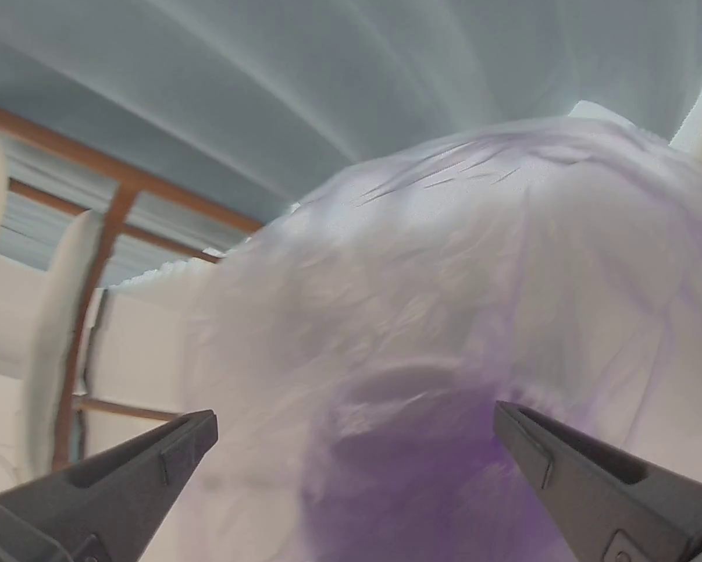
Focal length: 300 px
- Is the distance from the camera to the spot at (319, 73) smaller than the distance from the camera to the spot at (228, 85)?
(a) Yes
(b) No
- (a) Yes
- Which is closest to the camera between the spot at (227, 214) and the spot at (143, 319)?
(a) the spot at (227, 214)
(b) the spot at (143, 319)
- (a) the spot at (227, 214)
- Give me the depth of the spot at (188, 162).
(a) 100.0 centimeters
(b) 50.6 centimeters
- (b) 50.6 centimeters
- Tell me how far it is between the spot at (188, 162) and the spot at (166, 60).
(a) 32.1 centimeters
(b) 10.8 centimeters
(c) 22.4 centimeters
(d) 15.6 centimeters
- (c) 22.4 centimeters
